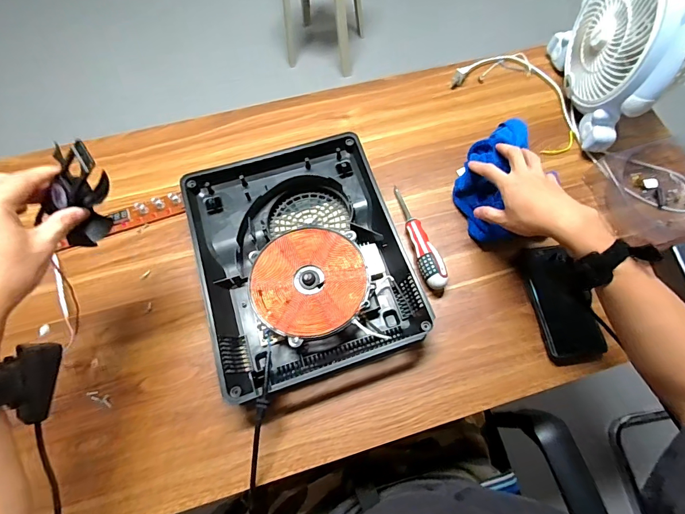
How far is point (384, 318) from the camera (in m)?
0.522
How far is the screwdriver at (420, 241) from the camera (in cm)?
58.0
